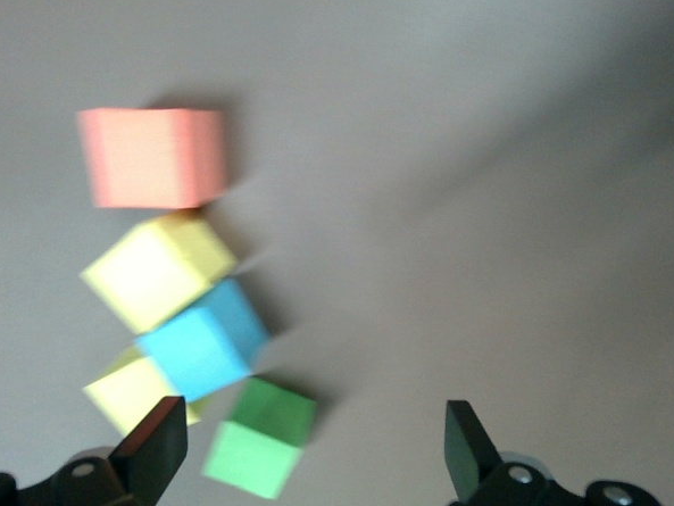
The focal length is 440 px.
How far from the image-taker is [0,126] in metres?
0.345

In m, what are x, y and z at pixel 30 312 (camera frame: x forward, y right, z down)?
(0.391, -0.272, 0.052)

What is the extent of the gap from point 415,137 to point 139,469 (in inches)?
10.51

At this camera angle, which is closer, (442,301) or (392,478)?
(442,301)

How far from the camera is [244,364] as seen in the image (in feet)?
1.054

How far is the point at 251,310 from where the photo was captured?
0.368 metres

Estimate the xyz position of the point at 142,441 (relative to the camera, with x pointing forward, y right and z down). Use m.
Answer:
(0.119, -0.053, 0.051)

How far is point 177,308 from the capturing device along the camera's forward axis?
1.013ft

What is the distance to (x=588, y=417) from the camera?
0.367 metres

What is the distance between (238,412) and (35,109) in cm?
27.9

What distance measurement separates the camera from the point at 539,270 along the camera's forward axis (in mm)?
335

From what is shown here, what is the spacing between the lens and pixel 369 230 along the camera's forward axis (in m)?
0.339

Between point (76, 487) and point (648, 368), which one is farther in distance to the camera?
point (648, 368)

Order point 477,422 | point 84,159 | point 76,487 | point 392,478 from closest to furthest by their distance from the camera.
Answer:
point 76,487
point 477,422
point 84,159
point 392,478

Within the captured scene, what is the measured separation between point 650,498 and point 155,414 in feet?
0.430

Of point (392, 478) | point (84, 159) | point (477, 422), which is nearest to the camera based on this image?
point (477, 422)

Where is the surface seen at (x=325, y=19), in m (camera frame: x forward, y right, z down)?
(0.300, -0.008, -0.159)

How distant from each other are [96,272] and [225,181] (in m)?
0.112

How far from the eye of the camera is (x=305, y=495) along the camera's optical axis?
16.54 inches

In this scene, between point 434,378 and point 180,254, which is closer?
point 180,254

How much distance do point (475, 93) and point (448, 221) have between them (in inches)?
3.61

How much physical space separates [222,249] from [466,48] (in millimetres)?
232

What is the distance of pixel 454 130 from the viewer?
312 mm
